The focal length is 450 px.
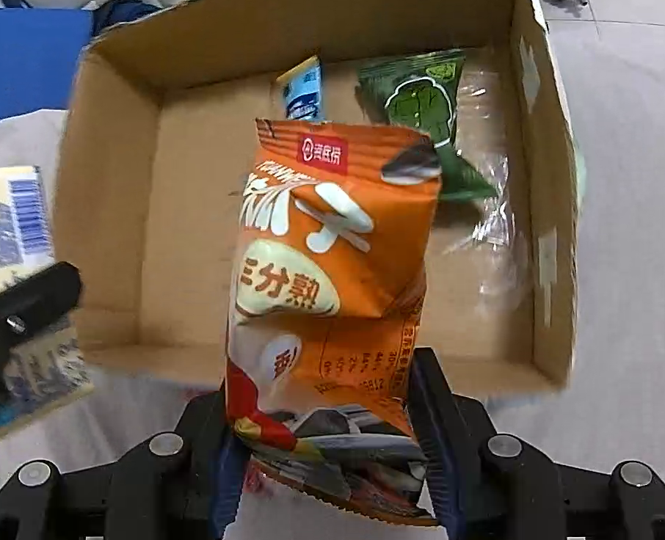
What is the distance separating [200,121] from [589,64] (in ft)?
1.089

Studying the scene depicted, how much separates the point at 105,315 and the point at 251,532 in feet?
0.681

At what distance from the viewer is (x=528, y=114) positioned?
0.858ft

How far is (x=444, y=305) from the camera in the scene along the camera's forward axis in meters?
0.301

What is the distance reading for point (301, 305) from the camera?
8.7cm

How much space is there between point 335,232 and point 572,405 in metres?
0.258

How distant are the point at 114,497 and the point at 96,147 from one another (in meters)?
0.331

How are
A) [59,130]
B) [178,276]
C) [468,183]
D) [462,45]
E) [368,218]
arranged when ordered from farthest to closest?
[59,130], [178,276], [462,45], [468,183], [368,218]

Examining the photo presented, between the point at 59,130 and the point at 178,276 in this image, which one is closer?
the point at 178,276

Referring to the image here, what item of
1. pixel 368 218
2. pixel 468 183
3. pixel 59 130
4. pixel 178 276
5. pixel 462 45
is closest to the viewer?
pixel 368 218

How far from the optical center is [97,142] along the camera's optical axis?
32.3 cm

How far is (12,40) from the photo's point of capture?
2.016ft

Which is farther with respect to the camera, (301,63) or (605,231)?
(301,63)

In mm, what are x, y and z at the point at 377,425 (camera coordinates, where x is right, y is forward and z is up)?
(9, 92, -33)

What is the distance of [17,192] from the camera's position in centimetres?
12.9

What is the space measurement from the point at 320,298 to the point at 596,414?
26.4 cm

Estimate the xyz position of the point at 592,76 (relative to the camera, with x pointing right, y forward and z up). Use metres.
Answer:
(0.199, 0.281, 0.143)

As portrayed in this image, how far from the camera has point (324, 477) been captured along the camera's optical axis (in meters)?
0.095

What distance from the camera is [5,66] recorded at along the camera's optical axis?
0.615 m

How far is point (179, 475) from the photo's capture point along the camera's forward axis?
0.076 metres

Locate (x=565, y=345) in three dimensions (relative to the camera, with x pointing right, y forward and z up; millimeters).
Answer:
(108, 190, -37)

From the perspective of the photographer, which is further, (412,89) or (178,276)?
(178,276)

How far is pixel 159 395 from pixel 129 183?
18.2cm
